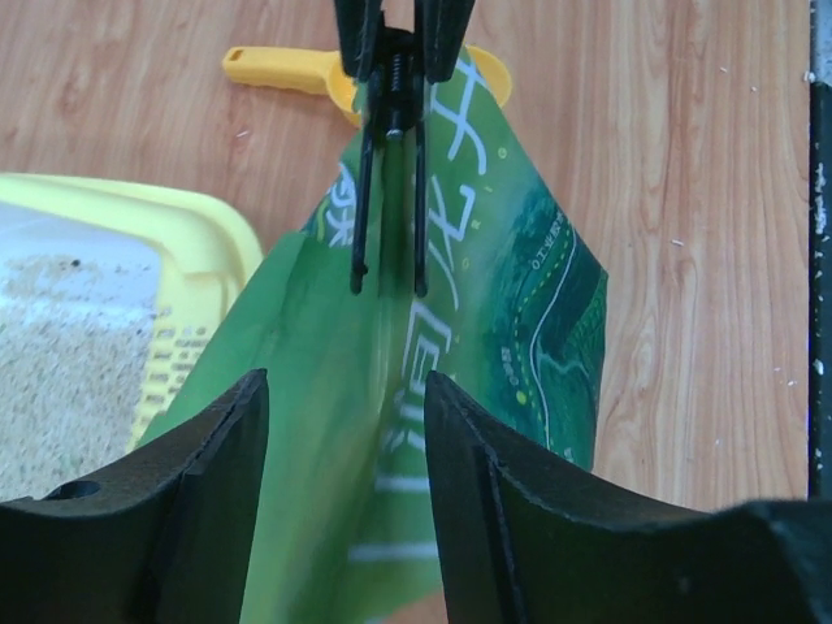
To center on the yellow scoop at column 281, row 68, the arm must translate left.
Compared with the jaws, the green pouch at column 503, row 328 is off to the right.
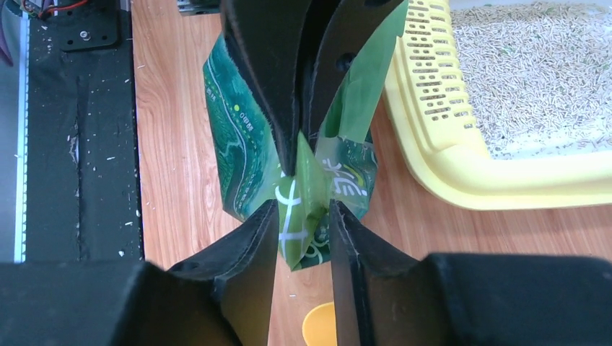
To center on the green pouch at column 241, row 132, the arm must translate left.
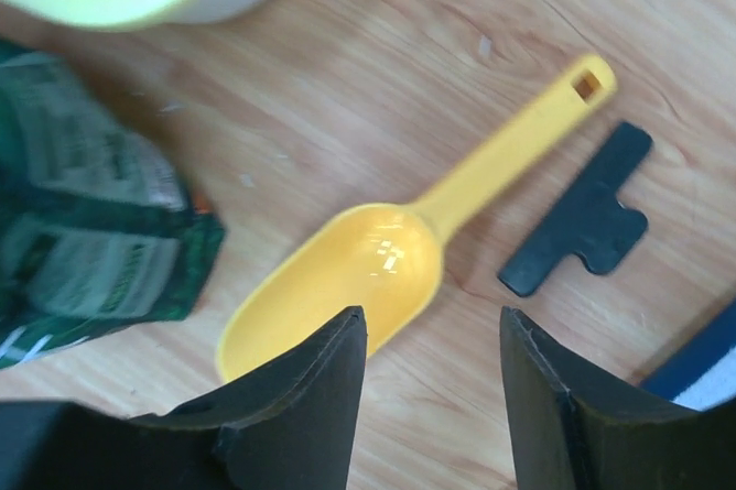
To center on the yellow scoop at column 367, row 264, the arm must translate left.
